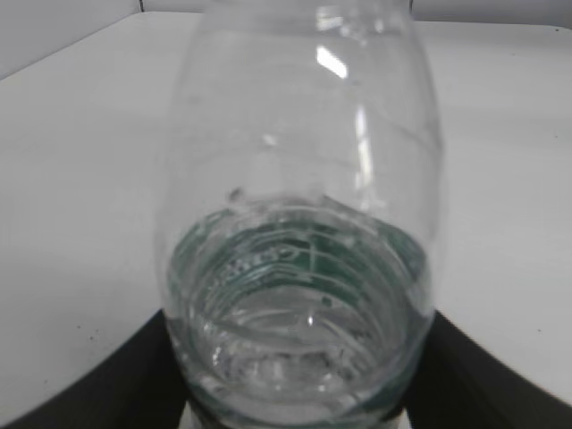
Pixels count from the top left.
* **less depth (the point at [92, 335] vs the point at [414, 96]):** The point at [92, 335].
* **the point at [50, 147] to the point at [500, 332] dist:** 33 cm.
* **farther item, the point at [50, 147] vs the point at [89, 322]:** The point at [50, 147].
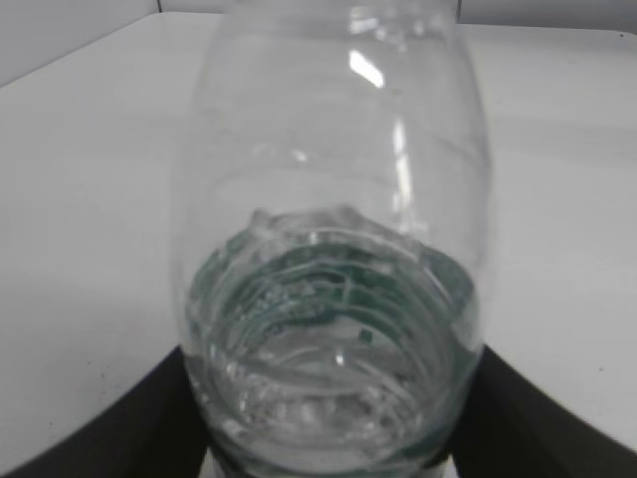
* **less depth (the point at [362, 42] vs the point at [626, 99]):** The point at [626, 99].
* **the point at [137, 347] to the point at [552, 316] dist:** 18 cm.
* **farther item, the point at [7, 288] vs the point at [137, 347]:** The point at [7, 288].
